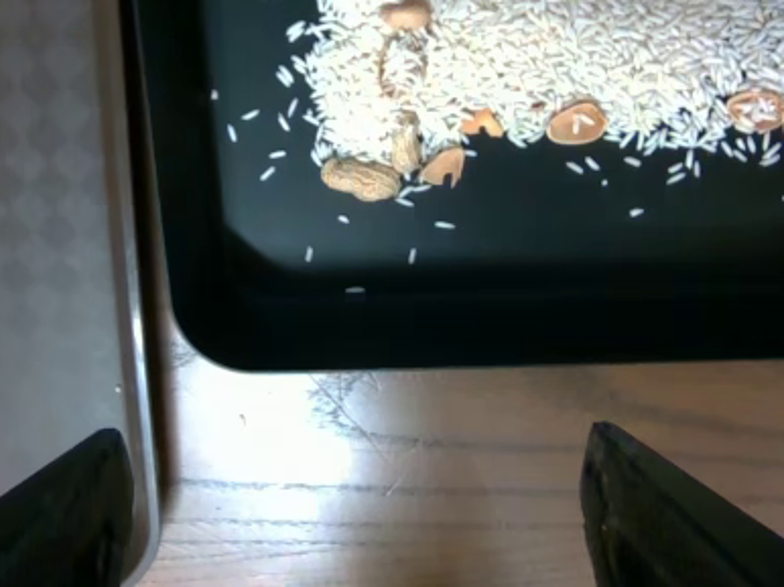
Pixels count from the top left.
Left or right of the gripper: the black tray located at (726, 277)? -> right
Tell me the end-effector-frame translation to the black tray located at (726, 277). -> 13.8 cm to the right; 3.9 cm down; 14.1 cm forward.
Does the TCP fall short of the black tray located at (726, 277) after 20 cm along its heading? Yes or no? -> No.
